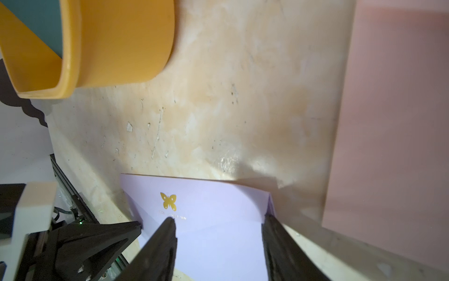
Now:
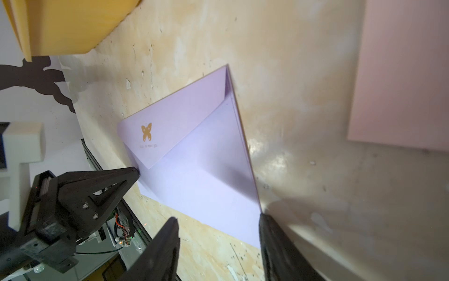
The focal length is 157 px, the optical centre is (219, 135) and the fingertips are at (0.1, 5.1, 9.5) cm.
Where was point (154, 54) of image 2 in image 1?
[165, 115]
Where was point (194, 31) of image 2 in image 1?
[208, 115]
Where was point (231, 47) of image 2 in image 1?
[240, 138]
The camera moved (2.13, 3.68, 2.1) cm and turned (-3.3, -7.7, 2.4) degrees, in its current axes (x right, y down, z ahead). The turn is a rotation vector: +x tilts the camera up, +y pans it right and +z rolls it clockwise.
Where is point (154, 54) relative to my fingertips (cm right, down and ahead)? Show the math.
Match in image 1: (165, 115)
Lens distortion: small
Without the rotation = (165, 115) rotated by (3.3, 7.7, -2.4) degrees = (186, 108)
Disparity in y = 108 - 54 = 54 px
Pixels from centre = 108 - 135 = -27 px
Depth = (focal length * move down - pixels from centre * move ahead) / disparity = (157 * 3.68 - (-27) * 2.1) / 54 = (577.76 - (-56.7)) / 54 = 634.46 / 54 = 11.7 cm
Right of the camera ≈ -4.8 cm
Down from the camera ≈ -5.6 cm
Offset = (right, down, depth) - fingertips = (-4.8, -5.6, 11.7) - (0.1, 5.1, 9.5) = (-4.9, -10.7, 2.2) cm
Would the fingertips close on that exact spot? no
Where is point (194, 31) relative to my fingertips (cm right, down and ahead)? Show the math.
Match in image 1: (208, 115)
Lens distortion: small, but non-square pixels can throw off triangulation
Depth ≈ 9.3 cm
Right of the camera ≈ -1.4 cm
Down from the camera ≈ -5.7 cm
Offset = (right, down, depth) - fingertips = (-1.4, -5.7, 9.3) - (0.1, 5.1, 9.5) = (-1.5, -10.8, -0.2) cm
Would the fingertips close on that exact spot? no
